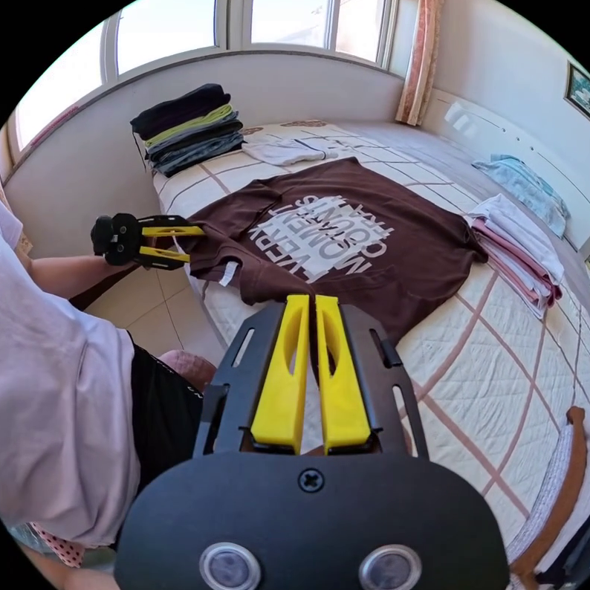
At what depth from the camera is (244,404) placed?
65mm

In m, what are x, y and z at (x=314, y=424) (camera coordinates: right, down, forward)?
(0.022, 0.163, 0.230)

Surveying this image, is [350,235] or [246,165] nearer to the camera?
[350,235]

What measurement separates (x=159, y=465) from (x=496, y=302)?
664mm

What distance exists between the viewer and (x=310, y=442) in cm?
22.0

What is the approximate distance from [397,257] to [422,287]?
7.2cm

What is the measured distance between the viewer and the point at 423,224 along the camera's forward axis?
40.9 centimetres

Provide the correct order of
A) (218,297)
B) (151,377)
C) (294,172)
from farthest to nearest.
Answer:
(294,172), (218,297), (151,377)

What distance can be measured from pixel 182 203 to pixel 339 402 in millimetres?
673

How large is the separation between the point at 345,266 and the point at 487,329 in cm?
29.1

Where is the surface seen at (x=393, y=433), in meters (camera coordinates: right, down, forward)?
(0.031, 0.043, 0.051)

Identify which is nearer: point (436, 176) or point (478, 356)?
point (478, 356)

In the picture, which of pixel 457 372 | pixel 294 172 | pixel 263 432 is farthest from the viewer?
pixel 294 172

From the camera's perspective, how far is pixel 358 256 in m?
0.348

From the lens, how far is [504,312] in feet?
0.958

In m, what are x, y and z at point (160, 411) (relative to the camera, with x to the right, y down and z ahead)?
(-0.206, 0.162, 0.243)

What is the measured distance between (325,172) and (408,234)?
32.5cm

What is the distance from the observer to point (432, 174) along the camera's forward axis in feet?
2.275

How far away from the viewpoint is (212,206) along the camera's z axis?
43.5cm

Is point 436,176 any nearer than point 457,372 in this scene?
No

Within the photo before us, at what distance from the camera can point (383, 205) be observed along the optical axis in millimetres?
446

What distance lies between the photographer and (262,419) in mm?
60

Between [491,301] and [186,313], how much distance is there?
4.149 feet
